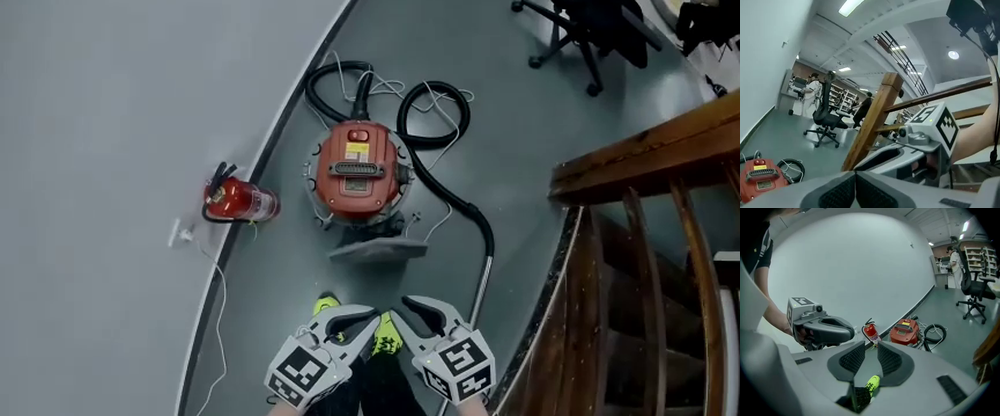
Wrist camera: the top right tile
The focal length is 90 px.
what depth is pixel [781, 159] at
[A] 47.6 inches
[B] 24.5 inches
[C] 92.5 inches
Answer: B
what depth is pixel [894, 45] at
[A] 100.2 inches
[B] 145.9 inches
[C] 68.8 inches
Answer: B
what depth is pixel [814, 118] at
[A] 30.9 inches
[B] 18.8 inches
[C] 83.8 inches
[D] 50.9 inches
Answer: D
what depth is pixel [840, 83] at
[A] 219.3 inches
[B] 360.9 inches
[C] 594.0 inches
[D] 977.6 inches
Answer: A
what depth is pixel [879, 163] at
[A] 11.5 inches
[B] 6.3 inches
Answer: B
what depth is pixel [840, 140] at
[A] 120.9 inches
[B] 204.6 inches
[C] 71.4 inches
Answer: C
